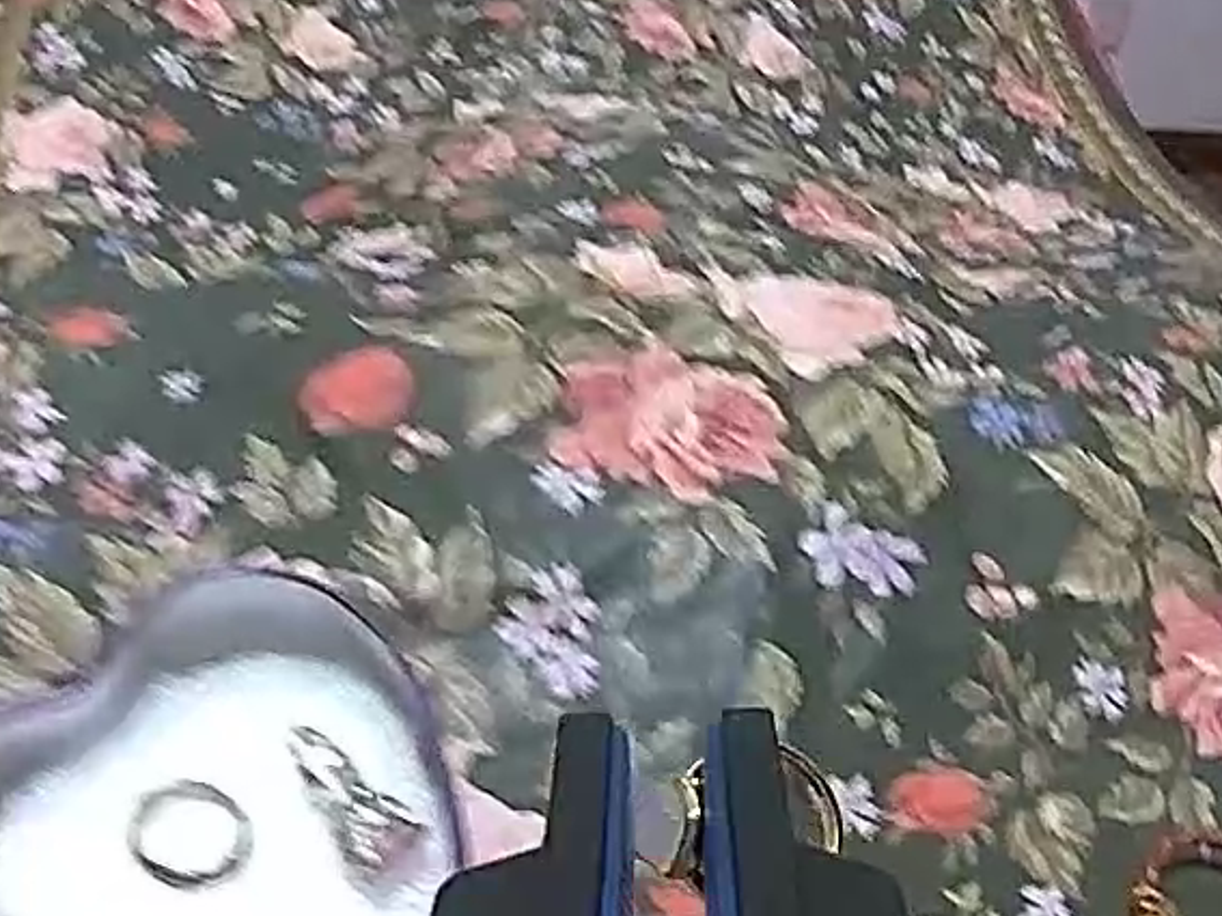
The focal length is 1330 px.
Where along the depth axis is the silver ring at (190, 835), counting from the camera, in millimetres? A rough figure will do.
212 mm
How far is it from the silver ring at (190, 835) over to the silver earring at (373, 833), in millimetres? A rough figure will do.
33 mm
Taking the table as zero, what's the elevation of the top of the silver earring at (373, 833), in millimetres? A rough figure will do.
19 mm
